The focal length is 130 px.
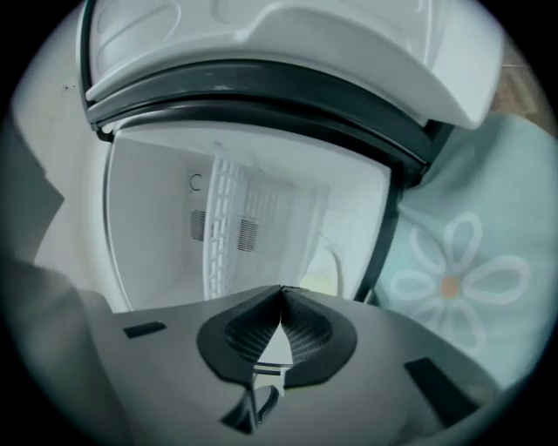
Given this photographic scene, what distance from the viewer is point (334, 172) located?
17.0cm

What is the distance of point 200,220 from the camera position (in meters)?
0.327

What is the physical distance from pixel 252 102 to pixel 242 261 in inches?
13.74

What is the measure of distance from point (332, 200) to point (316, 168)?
101mm

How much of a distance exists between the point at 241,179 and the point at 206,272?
185mm

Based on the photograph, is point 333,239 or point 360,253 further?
point 333,239

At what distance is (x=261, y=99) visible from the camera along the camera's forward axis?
72 mm

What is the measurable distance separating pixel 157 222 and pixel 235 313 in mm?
308

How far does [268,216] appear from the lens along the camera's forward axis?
32.9 centimetres

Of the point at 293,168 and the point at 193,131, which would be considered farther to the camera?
the point at 293,168

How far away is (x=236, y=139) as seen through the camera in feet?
0.426

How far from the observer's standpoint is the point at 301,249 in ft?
1.127

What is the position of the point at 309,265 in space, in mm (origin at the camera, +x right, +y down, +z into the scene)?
(74, 112, 326)

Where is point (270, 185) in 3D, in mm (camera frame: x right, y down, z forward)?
(-24, -88, 314)

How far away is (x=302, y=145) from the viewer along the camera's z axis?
120 millimetres

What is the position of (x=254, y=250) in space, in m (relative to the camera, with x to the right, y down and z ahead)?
(-0.071, 0.077, 0.345)

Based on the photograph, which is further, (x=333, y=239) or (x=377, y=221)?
(x=333, y=239)

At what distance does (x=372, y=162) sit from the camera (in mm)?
118

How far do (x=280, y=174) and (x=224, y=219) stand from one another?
147 millimetres

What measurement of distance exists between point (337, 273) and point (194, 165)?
15.58 inches

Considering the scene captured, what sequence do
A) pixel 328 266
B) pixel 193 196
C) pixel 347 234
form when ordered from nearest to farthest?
pixel 347 234 < pixel 328 266 < pixel 193 196

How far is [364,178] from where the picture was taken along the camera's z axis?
5.70 inches

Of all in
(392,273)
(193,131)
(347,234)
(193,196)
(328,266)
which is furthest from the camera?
(193,196)
